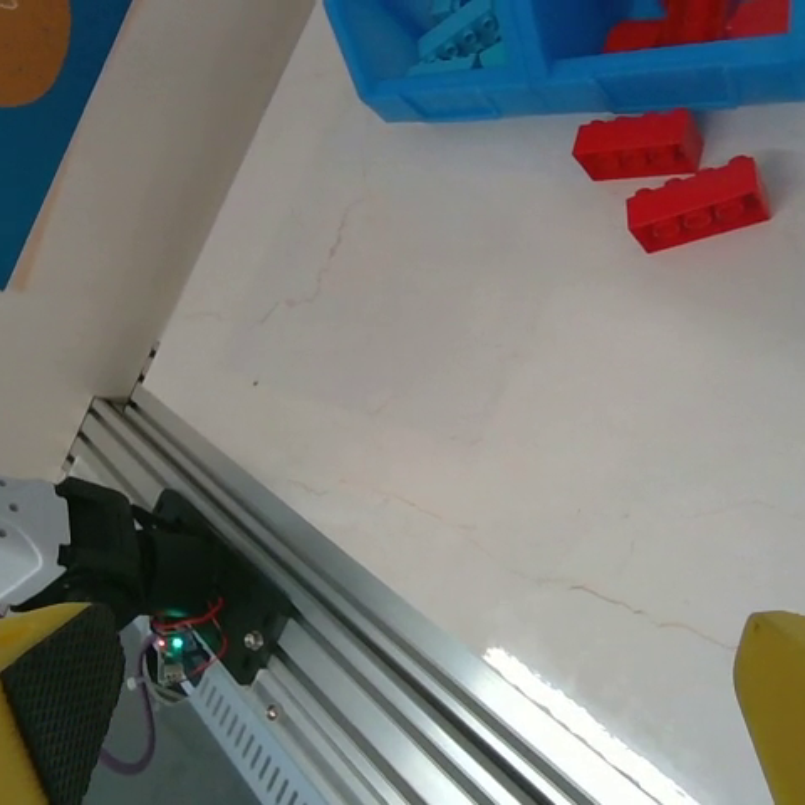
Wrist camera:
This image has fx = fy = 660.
Could the gripper sweep through the whole left half of the photo and hit the part of the shallow blue plastic tray at column 555, row 71?
1: yes
2: no
2
If the photo were flipped horizontally, which side would the shallow blue plastic tray at column 555, row 71 be on, right or left?
1: left
2: right
1
Suppose the lens faces north horizontally: is the square red plastic brick at column 723, row 200 more to the west or east of the image centre?
1: west
2: east
2
Moving the square red plastic brick at column 723, row 200 which way, left or right, would make it less off-centre in the picture?
1: right
2: left
2
